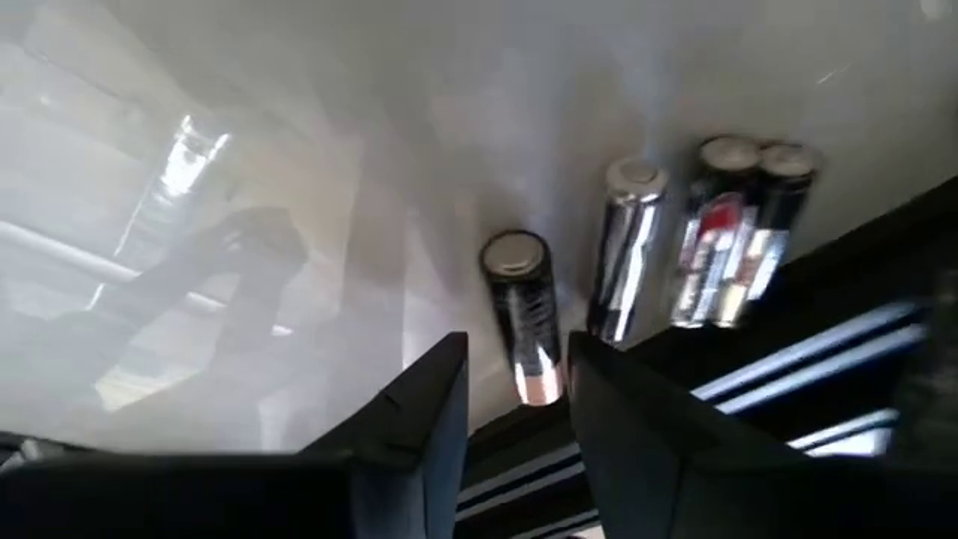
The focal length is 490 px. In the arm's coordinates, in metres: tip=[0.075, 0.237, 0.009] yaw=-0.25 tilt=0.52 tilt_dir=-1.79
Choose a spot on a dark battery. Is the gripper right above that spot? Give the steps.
Dark battery: pixel (520, 306)
Where the gripper would land: (522, 338)
Error right in the image ≈ -0.002 m
Error up in the image ≈ 0.011 m
Image right, in the arm's axes = (cos(yaw), sin(yaw)) = (cos(-0.25), sin(-0.25)) = (0.969, -0.247)
Image up, in the arm's axes = (-sin(yaw), cos(yaw)) = (0.247, 0.969)
Move = error right × image right + error up × image up = -0.002 × (0.969, -0.247) + 0.011 × (0.247, 0.969) = (0.001, 0.011) m
New position = tip + move = (0.075, 0.237) + (0.001, 0.011) = (0.076, 0.248) m
Distance to move = √(0.001² + 0.011²) = 0.011 m
Lined up (within 0.02 m)? 0.011 < 0.02, so yes
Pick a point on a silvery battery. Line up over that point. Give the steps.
Silvery battery: pixel (627, 247)
Where the gripper would land: (522, 338)
Error right in the image ≈ 0.018 m
Error up in the image ≈ 0.026 m
Image right, in the arm's axes = (cos(yaw), sin(yaw)) = (cos(-0.25), sin(-0.25)) = (0.969, -0.247)
Image up, in the arm's axes = (-sin(yaw), cos(yaw)) = (0.247, 0.969)
Move = error right × image right + error up × image up = 0.018 × (0.969, -0.247) + 0.026 × (0.247, 0.969) = (0.024, 0.021) m
New position = tip + move = (0.075, 0.237) + (0.024, 0.021) = (0.099, 0.258) m
Distance to move = √(0.024² + 0.021²) = 0.032 m
Lined up already (within 0.02 m)? 0.032 ≥ 0.02, so no
